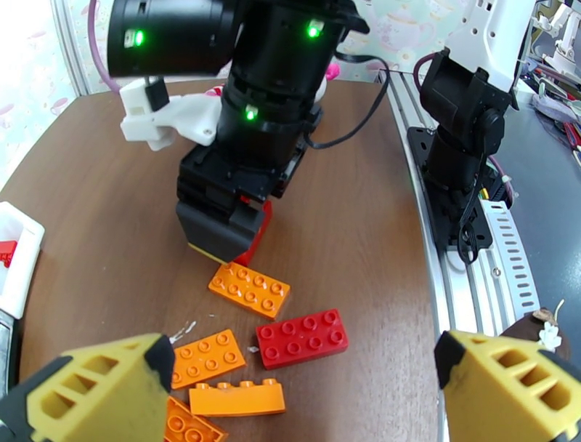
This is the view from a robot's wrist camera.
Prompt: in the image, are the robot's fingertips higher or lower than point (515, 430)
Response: The robot's fingertips are higher in the image.

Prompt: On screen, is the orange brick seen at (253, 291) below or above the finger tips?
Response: In the photo, the orange brick seen at (253, 291) is above the finger tips.

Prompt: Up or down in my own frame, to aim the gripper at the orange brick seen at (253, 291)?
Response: Move the gripper down.

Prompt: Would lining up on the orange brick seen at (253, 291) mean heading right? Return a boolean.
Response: False

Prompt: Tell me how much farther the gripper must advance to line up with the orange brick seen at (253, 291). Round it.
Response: That'd be 13 cm.

